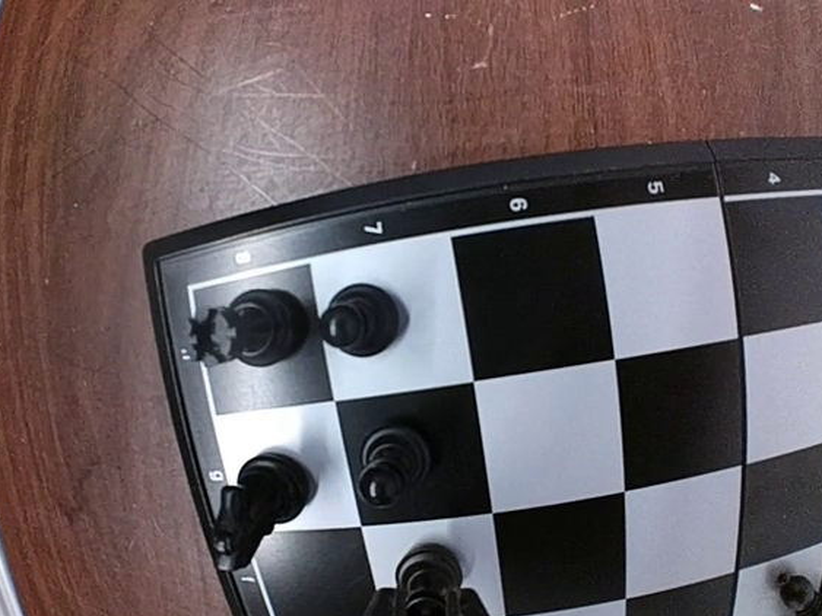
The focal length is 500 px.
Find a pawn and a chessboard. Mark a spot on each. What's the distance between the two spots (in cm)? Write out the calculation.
Pawn: pixel (361, 317), depth: about 10.0 cm
Chessboard: pixel (631, 364), depth: about 10.2 cm
Gap in the image plane: about 5.9 cm
Depth gap = 10.2 - 10.0 = 0.2 cm
Distance = sqrt(gap in the image plane^2 + depth gap^2) = sqrt(5.9^2 + 0.2^2) = 5.9 cm
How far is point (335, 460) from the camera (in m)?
0.112
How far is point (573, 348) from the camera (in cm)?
10.3
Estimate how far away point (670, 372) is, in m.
0.101
